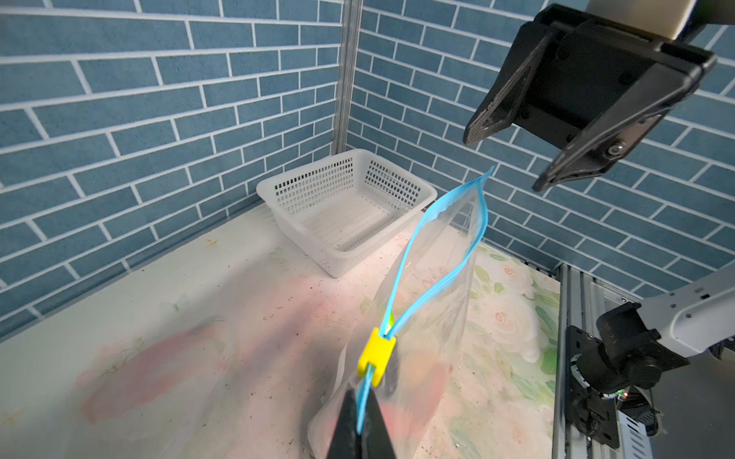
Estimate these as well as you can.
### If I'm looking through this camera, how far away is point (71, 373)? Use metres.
About 0.348 m.

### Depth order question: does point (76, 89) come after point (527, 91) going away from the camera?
Yes.

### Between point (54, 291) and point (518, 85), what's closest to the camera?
Point (518, 85) is in front.

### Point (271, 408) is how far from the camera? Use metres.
Depth: 0.355 m.

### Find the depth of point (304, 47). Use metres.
Roughly 0.596 m.

